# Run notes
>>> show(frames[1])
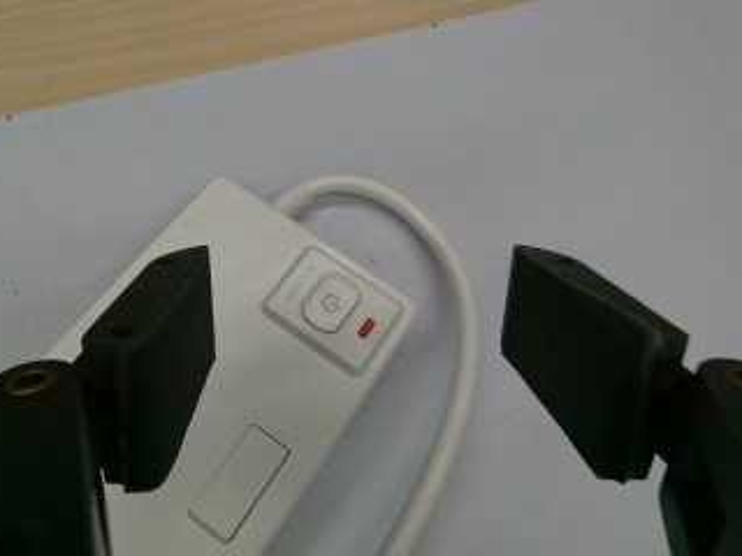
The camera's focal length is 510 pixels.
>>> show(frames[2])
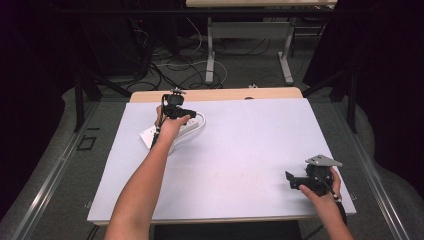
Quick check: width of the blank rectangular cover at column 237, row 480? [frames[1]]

0.013 meters

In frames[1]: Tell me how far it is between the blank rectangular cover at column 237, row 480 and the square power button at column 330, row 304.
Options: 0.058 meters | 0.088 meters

0.058 meters

